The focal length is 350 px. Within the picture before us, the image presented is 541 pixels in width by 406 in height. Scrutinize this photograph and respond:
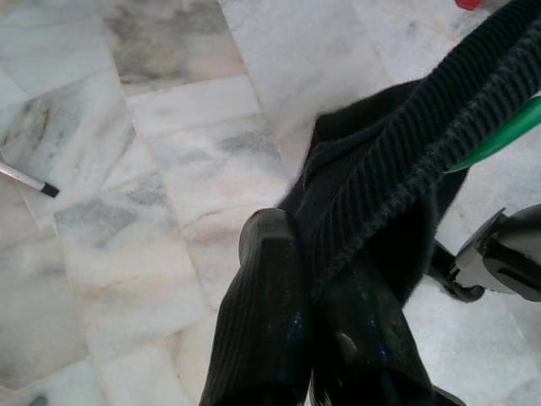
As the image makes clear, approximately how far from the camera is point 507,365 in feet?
2.293

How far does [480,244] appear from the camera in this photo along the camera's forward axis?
0.423 metres

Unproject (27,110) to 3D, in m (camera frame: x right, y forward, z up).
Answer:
(-0.628, 0.859, 0.235)

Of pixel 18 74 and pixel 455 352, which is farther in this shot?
pixel 18 74

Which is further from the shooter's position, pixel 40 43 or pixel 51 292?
pixel 40 43

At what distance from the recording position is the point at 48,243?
30.69 inches

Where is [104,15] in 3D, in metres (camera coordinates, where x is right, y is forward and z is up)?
(-0.460, 0.913, 0.505)

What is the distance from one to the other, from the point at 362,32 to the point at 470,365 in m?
0.822

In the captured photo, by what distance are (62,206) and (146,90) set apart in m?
0.349

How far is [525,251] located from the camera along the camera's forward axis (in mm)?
356

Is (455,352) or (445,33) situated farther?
(445,33)

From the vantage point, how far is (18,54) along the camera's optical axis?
2.929ft

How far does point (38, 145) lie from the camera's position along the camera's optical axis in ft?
2.750

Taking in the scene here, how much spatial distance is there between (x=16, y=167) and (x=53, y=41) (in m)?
0.350

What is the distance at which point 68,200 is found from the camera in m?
0.801

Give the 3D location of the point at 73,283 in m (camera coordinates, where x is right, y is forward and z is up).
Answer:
(-0.451, 0.757, -0.181)

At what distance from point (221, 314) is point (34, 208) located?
0.925m

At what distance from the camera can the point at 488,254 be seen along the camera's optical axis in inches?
15.86

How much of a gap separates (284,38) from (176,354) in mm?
804

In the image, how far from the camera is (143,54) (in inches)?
34.84

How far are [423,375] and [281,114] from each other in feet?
2.678
